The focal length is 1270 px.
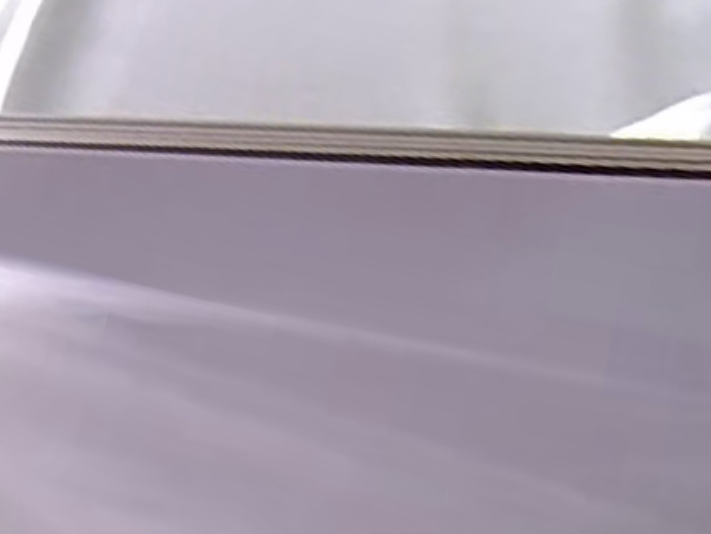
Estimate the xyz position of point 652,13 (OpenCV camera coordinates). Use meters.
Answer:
(0.183, -0.157, 0.775)

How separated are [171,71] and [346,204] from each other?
43.4cm

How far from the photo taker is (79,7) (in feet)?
2.414

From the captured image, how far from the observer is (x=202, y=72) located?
710 mm

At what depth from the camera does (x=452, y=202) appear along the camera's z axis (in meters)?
0.292

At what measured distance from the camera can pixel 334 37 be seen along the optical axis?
0.745m

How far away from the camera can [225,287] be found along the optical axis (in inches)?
11.86

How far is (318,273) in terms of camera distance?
0.978 feet

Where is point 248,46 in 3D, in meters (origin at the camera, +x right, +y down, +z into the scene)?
(-0.063, -0.129, 0.733)

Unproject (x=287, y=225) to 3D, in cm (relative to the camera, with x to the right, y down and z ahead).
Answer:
(-1.6, -1.0, 29.7)

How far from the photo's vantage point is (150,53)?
71.4 cm

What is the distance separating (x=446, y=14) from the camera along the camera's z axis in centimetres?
77.3

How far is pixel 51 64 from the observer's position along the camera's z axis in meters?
0.696
